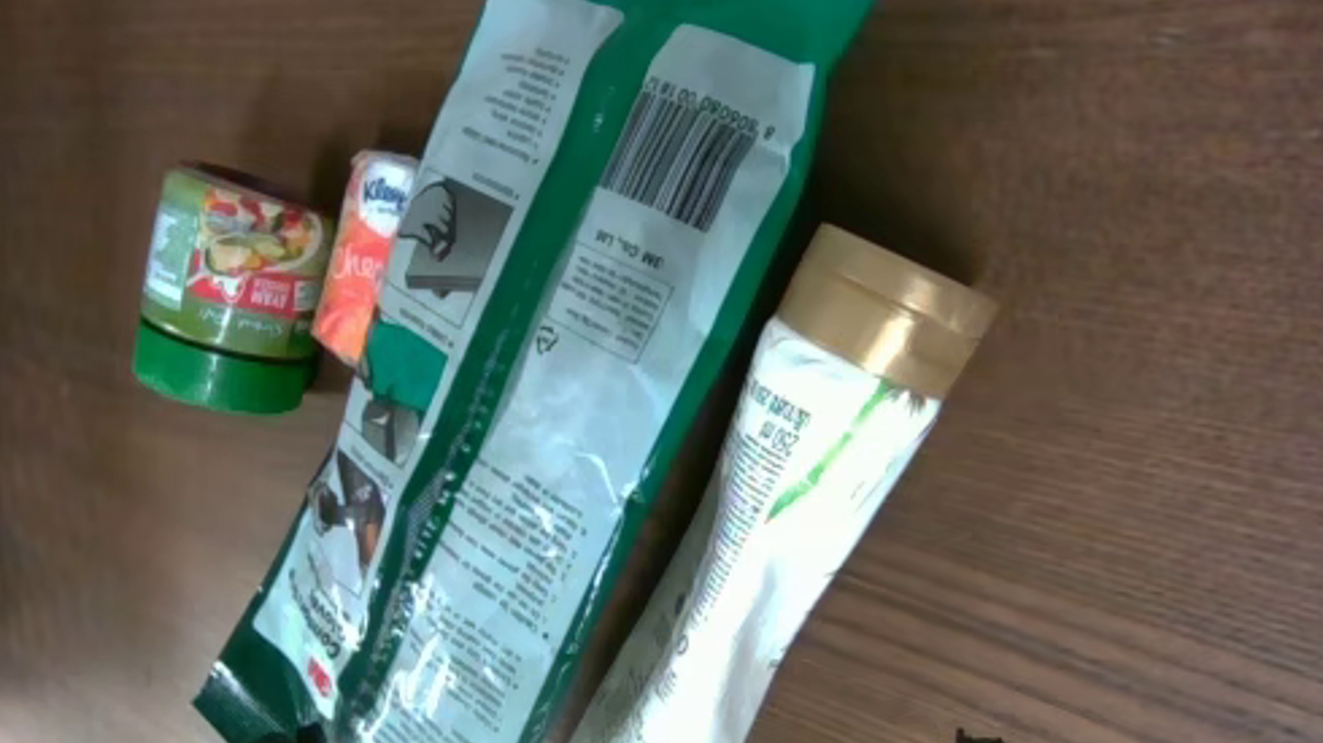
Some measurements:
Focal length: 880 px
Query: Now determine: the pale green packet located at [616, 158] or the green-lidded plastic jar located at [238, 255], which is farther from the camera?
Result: The green-lidded plastic jar is further.
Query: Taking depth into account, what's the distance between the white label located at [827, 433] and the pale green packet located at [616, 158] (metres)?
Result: Somewhere around 0.094 m.
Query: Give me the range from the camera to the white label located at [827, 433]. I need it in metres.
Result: It's about 0.203 m away.
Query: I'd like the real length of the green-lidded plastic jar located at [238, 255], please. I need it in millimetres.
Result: Somewhere around 86 mm.
